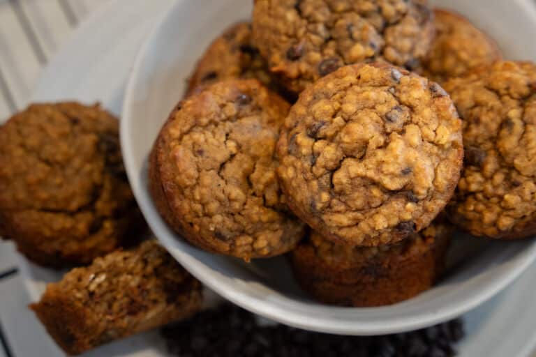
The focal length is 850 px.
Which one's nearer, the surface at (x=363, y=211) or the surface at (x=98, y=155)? the surface at (x=363, y=211)
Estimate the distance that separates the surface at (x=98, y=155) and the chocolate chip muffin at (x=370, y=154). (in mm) 144 millimeters
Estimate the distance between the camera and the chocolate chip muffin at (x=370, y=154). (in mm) 307 millimeters
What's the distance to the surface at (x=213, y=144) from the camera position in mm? 332 millimeters
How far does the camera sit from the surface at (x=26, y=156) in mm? 382 millimeters
